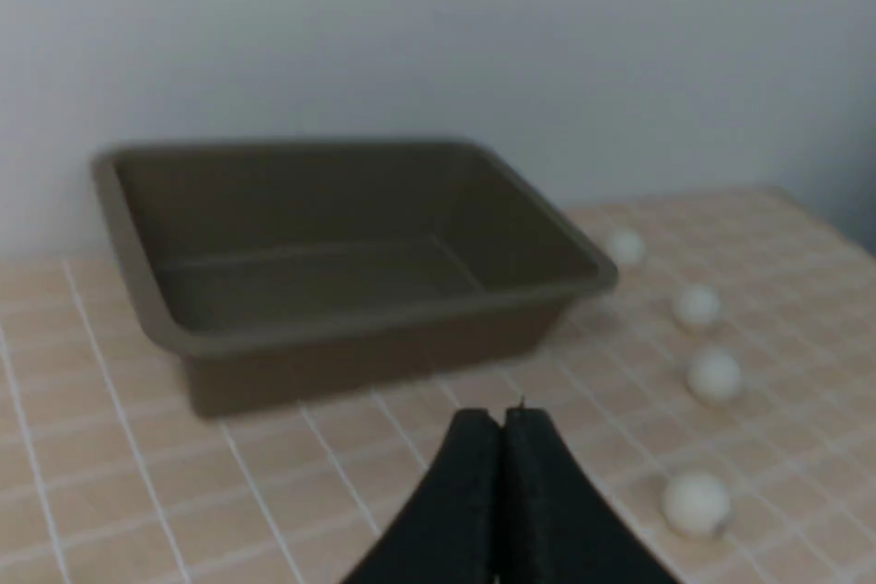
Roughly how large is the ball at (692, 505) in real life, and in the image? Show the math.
Actual size ≈ 4.0 cm
Endpoints: (662, 505), (731, 505)
Size in the image = 731 - 662 = 69 px
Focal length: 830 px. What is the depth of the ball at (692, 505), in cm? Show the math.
Distance from the camera = focal length · actual size / size in the image = 830 · 4.0 / 69 = 48.1 cm
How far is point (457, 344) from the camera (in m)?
0.50
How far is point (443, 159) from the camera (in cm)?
67.1
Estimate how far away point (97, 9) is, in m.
0.49
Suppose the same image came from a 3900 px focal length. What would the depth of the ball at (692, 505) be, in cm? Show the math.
Distance from the camera = focal length · actual size / size in the image = 3900 · 4.0 / 69 = 226.1 cm
